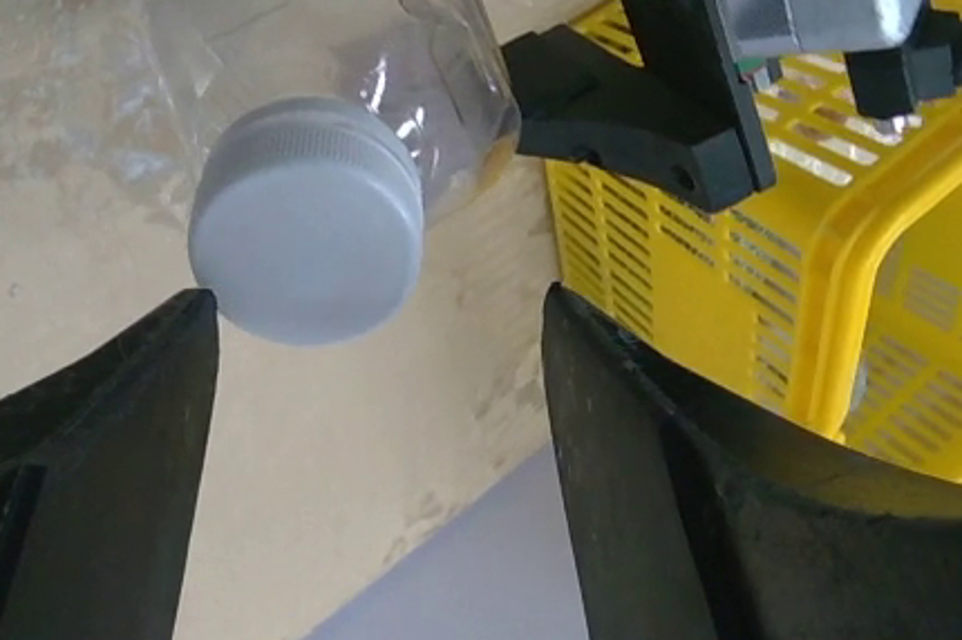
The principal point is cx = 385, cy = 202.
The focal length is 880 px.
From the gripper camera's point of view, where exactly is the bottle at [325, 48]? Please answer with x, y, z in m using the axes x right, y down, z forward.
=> [-0.013, -0.033, 0.188]
